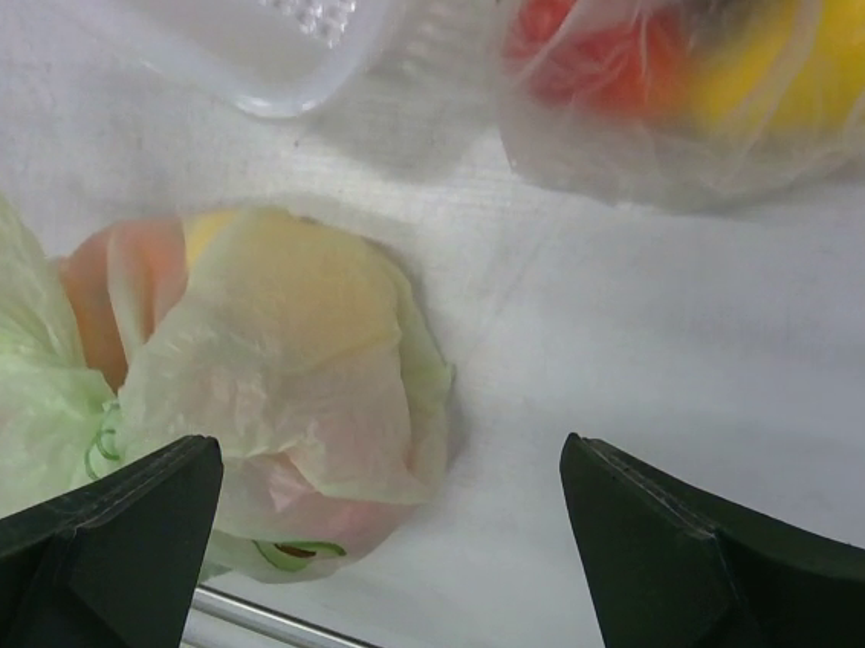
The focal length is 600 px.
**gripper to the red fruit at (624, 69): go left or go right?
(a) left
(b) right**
b

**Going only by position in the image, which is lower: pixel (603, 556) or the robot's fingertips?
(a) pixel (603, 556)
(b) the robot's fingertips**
a

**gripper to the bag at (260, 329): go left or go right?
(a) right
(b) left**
b

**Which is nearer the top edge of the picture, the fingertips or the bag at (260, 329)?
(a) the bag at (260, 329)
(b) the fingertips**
a

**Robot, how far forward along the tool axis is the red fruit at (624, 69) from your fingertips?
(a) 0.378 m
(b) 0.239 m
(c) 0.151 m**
c

